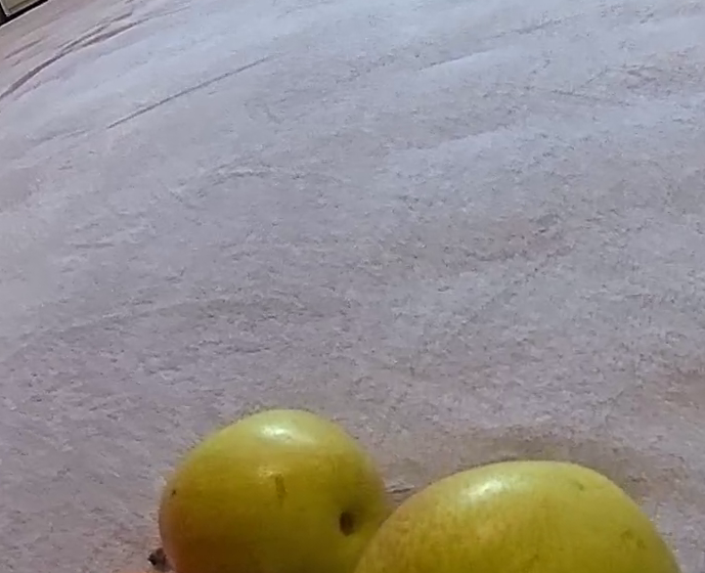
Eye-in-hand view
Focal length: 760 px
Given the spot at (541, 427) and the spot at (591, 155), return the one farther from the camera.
spot at (591, 155)
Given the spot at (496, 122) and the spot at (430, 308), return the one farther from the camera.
spot at (496, 122)
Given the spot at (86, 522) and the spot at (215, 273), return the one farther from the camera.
spot at (215, 273)
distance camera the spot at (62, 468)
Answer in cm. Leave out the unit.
30.3
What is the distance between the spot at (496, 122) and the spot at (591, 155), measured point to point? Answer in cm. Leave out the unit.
6.8
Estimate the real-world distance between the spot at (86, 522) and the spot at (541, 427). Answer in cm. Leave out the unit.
17.5
